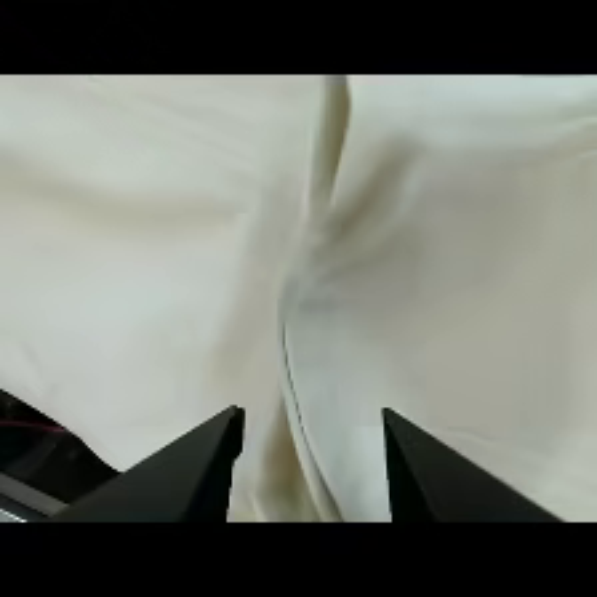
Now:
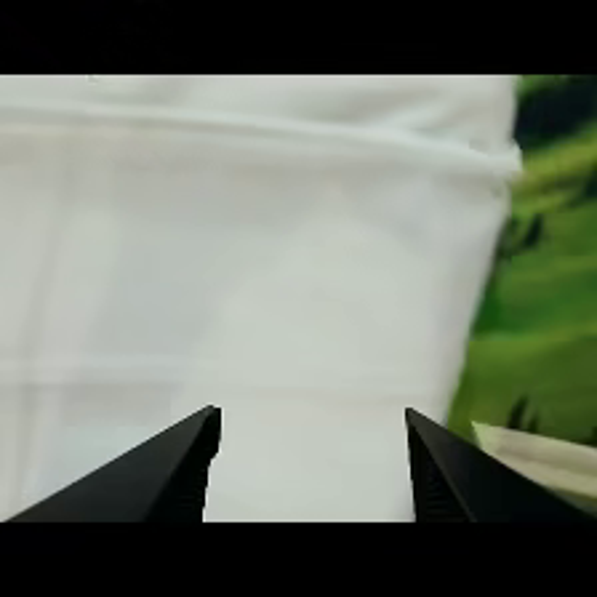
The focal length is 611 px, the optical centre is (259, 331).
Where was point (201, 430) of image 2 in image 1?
on the gripper
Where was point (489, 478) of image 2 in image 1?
on the gripper
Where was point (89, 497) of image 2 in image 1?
on the gripper
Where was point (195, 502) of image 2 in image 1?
on the gripper
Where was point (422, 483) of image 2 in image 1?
on the gripper
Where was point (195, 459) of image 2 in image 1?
on the gripper
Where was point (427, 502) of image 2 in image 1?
on the gripper
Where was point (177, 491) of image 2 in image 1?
on the gripper
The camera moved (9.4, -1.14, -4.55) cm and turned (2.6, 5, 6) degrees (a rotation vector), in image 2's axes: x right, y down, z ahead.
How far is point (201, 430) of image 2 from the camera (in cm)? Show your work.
Same point in image 1: it moves with the camera, so can't triangulate
Estimated depth ~ 14.7 cm
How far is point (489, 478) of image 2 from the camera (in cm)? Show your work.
Same point in image 1: it moves with the camera, so can't triangulate
Estimated depth ~ 11.9 cm
